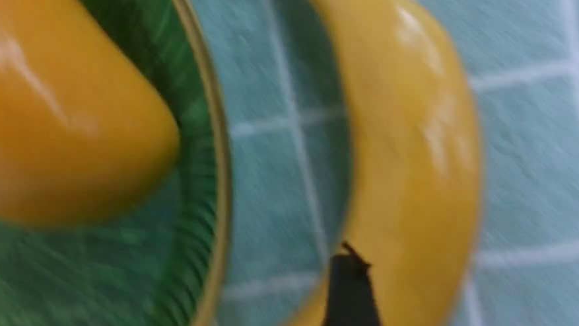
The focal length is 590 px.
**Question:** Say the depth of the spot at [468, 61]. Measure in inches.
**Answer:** 7.3

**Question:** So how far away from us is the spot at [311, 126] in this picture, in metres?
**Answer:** 0.195

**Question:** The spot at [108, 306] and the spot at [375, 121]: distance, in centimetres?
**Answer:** 12.2

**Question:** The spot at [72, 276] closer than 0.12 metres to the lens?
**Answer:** no

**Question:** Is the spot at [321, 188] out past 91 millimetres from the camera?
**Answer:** yes

